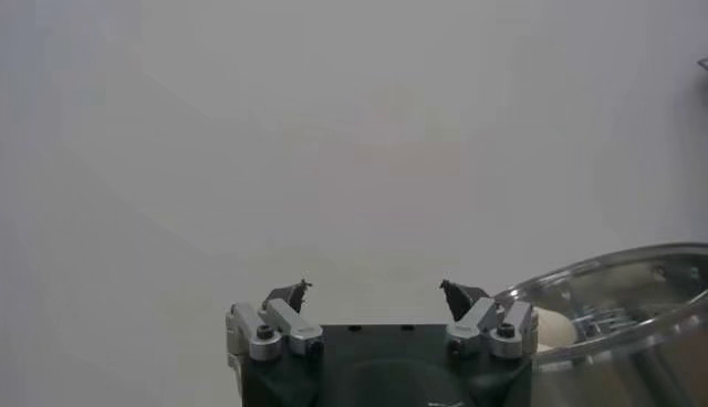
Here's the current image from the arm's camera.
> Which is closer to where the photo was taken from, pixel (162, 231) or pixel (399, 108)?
pixel (162, 231)
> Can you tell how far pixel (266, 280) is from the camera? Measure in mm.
648
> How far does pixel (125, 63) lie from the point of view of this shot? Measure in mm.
649
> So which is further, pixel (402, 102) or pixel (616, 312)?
pixel (402, 102)
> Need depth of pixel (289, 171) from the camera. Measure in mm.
676
